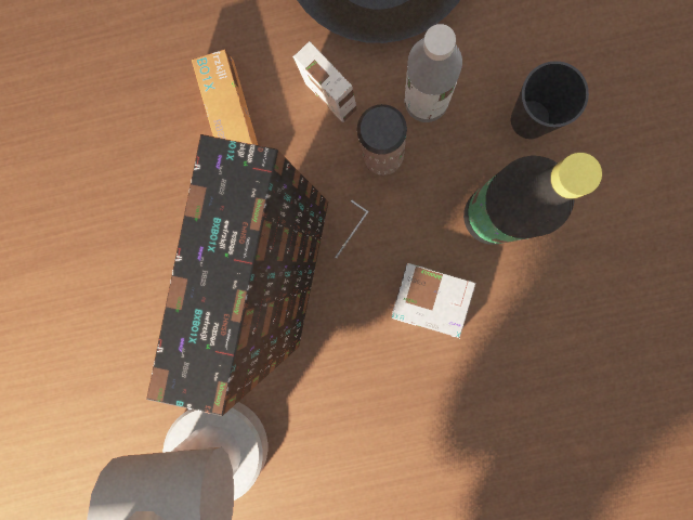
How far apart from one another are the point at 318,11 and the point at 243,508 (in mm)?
656

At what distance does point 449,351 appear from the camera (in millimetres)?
648

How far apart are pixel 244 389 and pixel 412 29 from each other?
0.486m

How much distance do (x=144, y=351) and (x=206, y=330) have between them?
367mm

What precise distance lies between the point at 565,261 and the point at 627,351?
0.140 metres

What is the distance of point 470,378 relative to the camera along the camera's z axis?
64.5cm

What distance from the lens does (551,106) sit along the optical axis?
0.622m

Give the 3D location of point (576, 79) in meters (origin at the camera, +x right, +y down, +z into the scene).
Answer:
(0.259, -0.203, 0.551)

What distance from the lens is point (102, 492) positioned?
481 millimetres

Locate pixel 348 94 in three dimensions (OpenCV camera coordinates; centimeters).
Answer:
(0.2, -19.4, 58.9)

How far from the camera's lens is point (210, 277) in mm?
366

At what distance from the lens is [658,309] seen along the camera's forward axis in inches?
24.61

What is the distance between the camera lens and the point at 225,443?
23.96 inches

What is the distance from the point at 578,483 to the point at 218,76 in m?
0.695

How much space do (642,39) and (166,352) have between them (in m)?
0.675

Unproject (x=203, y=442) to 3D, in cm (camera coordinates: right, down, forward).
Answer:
(-16.4, 20.9, 58.4)

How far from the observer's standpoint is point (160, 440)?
0.681 m

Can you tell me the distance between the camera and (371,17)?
0.653 meters
